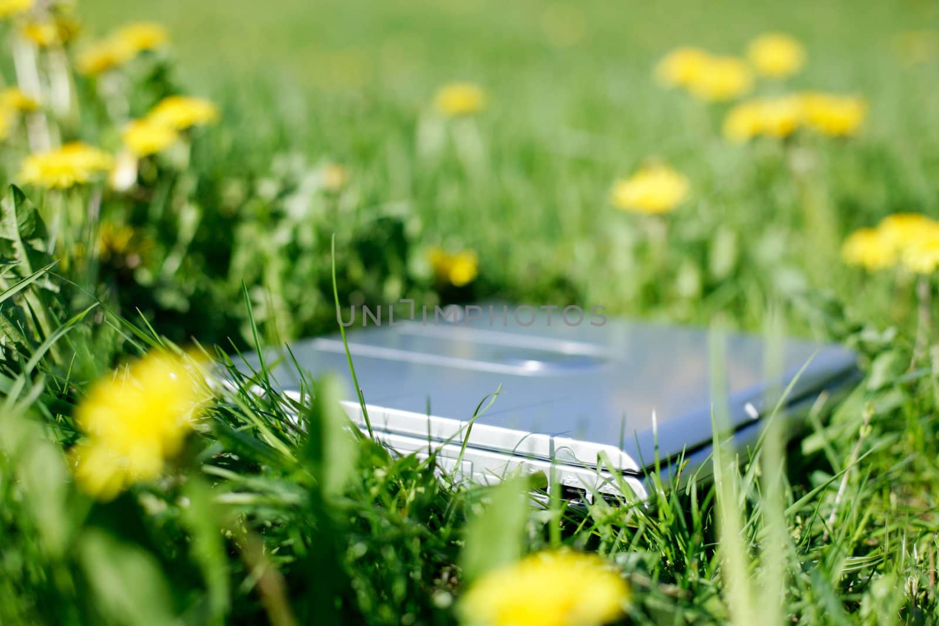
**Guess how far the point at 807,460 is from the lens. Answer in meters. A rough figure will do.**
About 0.57 m.

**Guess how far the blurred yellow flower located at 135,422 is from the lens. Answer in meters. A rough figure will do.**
About 0.35 m.

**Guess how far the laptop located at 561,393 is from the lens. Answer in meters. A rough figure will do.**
About 0.54 m.

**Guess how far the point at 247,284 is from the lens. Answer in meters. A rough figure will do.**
About 0.75 m.

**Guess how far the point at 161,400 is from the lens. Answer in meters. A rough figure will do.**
About 0.36 m.

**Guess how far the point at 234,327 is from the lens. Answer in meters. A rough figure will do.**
About 0.71 m.

